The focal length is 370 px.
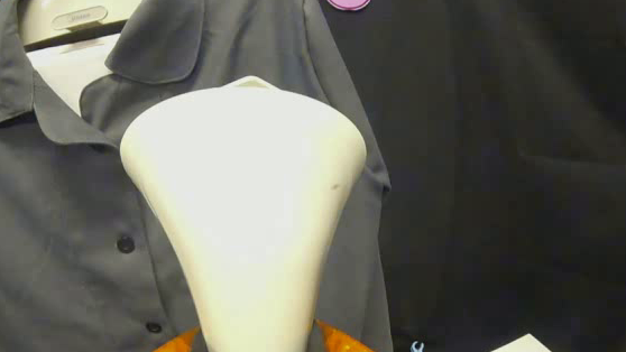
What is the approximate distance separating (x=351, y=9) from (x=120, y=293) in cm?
99.0

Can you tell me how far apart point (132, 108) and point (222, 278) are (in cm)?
20.3

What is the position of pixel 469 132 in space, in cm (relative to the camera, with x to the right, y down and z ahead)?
(49.8, -15.4, 108.2)

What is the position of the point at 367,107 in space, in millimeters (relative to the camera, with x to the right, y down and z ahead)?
(159, -225, 1031)

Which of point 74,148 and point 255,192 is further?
point 74,148

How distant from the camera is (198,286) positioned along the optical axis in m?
0.123

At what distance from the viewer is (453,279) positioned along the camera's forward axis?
117.8 cm

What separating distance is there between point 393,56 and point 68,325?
106.0 cm

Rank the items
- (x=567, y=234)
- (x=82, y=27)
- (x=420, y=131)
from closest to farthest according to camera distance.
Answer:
(x=82, y=27) < (x=567, y=234) < (x=420, y=131)

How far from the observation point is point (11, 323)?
232 millimetres

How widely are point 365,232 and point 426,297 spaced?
111.3 cm

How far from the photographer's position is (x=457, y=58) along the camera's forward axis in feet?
3.470

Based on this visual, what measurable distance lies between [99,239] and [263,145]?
21.3cm

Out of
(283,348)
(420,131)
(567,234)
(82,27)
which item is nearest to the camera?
(283,348)

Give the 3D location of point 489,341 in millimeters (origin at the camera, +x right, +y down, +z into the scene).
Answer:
(652, 655, 1071)

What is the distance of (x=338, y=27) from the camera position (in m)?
0.945

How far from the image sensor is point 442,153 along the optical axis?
1.156m

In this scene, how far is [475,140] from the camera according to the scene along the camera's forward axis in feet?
3.516

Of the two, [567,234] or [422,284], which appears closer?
[567,234]

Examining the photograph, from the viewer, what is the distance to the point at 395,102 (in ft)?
3.475

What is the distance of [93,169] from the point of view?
0.819ft

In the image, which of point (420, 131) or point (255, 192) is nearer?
point (255, 192)

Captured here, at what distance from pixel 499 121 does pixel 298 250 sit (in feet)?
3.493
